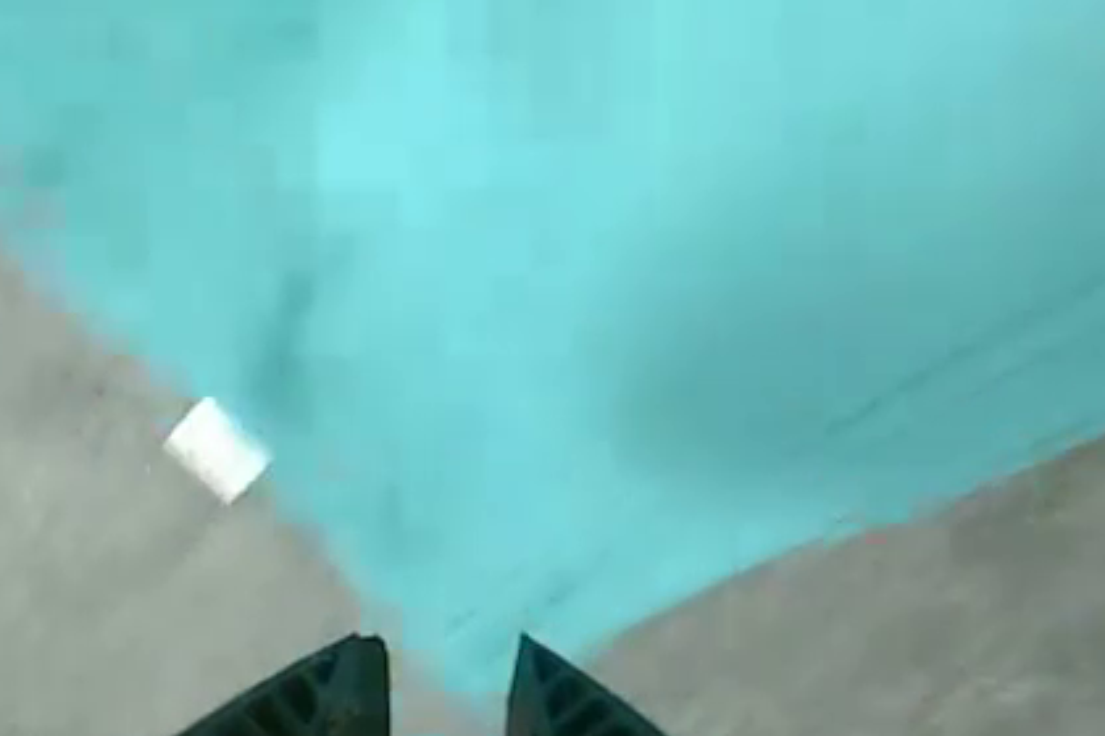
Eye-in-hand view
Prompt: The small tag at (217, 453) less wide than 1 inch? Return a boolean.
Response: True

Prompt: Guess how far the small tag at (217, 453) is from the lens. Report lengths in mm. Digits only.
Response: 188

